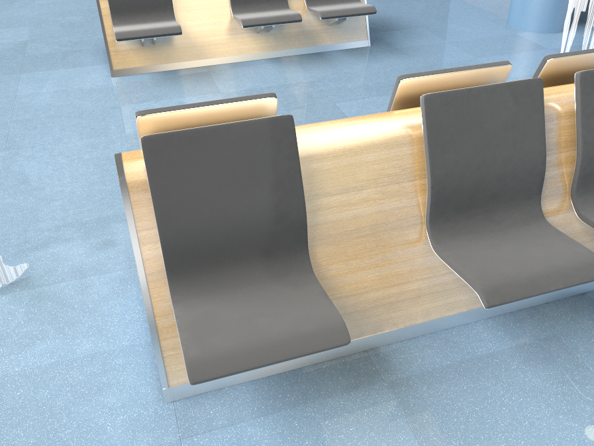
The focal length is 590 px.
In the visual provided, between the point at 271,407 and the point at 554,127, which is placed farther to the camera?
the point at 554,127

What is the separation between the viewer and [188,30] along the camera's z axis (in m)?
4.87

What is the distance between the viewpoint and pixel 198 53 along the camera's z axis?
16.2 ft

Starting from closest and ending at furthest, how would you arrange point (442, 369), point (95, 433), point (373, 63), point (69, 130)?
point (95, 433), point (442, 369), point (69, 130), point (373, 63)

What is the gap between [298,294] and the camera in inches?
76.5

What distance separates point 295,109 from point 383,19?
2431 millimetres

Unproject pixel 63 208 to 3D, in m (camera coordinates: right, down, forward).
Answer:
(-1.24, -0.08, 3.15)

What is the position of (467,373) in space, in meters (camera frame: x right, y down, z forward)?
(0.63, 0.55, 2.15)

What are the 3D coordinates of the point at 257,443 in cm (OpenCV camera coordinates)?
(-13, 72, 193)

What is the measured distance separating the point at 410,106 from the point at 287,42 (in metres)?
3.06

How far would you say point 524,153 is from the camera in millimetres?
2182

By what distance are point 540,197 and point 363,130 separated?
2.56 feet

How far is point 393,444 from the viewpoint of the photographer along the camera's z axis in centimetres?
191

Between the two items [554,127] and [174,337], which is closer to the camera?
[174,337]

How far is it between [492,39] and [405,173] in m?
3.89

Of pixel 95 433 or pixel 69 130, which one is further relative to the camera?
pixel 69 130

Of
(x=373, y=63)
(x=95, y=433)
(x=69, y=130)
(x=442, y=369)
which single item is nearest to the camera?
(x=95, y=433)

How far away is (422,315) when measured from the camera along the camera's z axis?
230 cm

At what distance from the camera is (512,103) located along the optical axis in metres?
2.13

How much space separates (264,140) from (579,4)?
359 centimetres

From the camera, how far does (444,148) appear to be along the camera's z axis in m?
2.09

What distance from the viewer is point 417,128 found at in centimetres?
213

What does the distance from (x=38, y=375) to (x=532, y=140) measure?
2035mm
